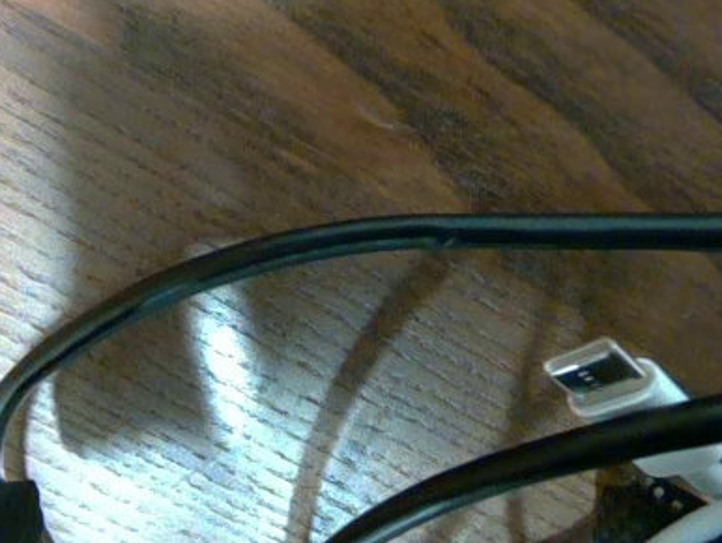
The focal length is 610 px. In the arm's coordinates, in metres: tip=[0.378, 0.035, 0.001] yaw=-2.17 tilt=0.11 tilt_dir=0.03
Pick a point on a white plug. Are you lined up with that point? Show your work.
White plug: at (614, 386)
Spot straight below the gripper: (321, 466)
Gap right in the image ≈ 0.044 m
Gap up in the image ≈ 0.020 m
Image right, in the arm's axes = (cos(yaw), sin(yaw)) = (cos(-2.17), sin(-2.17)) = (-0.564, -0.826)
Image up, in the arm's axes = (-sin(yaw), cos(yaw)) = (0.826, -0.564)
Move = gap right × image right + gap up × image up = 0.044 × (-0.564, -0.826) + 0.020 × (0.826, -0.564) = (-0.008, -0.048) m
New position = tip + move = (0.378, 0.035) + (-0.008, -0.048) = (0.370, -0.013) m
Distance to move = √((-0.008)² + (-0.048)²) = 0.049 m
Lined up (within 0.02 m)? 0.049 ≥ 0.02, so no
